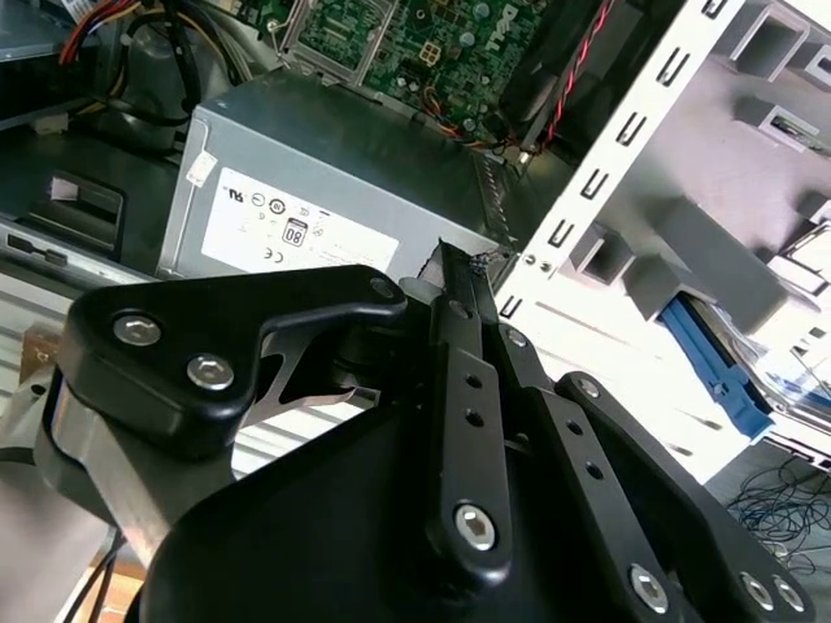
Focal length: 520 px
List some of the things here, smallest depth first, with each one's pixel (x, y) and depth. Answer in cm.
- gray metal power supply: [285, 170], 20.5 cm
- blue plastic bracket: [726, 383], 28.9 cm
- black cable bundle: [169, 17], 29.2 cm
- green circuit board: [469, 52], 30.3 cm
- black cable bundle: [107, 565], 49.8 cm
- black cable bundle: [782, 515], 174.2 cm

